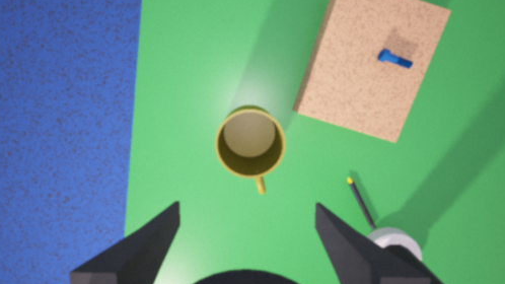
From the fingertips, the distance to the box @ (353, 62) comes to 241mm.
With respect to the fingers, the pen is located on the right.
The Euclidean distance from the gripper fingertips to the mug is 197mm.
The side of the gripper that the bolt is on is the right.
